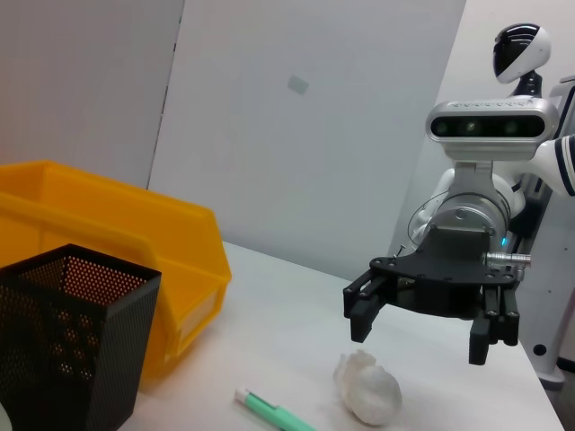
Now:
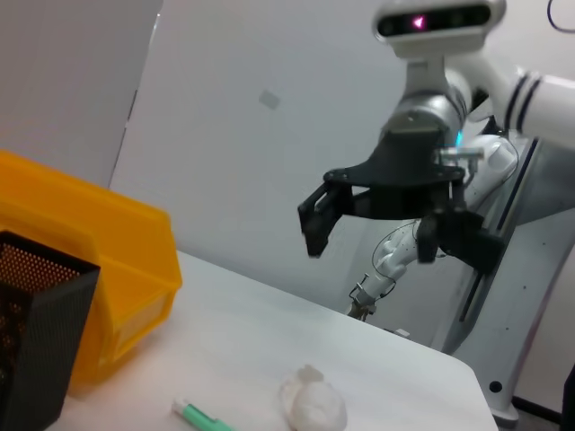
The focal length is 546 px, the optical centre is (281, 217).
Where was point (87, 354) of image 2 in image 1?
[153, 352]
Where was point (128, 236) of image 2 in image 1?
[177, 235]
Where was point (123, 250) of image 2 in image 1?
[174, 248]
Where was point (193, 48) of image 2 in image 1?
[221, 39]
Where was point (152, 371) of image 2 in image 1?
[211, 362]
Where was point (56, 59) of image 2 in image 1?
[92, 64]
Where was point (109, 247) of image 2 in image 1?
[160, 246]
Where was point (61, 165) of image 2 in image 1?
[104, 166]
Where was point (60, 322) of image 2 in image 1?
[131, 328]
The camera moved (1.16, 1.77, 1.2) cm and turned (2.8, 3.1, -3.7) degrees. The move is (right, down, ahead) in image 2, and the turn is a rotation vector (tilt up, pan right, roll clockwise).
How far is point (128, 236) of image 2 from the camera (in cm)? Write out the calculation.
Match in image 1: (177, 235)
Lens distortion: small
With the camera's turn undone = (177, 235) rotated by (-2.8, -3.1, 3.7) degrees = (144, 254)
Parallax in y = 254 − 236 = 18 px
Pixels from centre = 254 − 217 = 37 px
Depth = (focal length × move down − pixels from centre × move ahead) ÷ parallax = (546 × 1.77 − 37 × 1.2) ÷ 18 = (966.42 − 44.4) ÷ 18 = 922.02 ÷ 18 = 51.2 cm
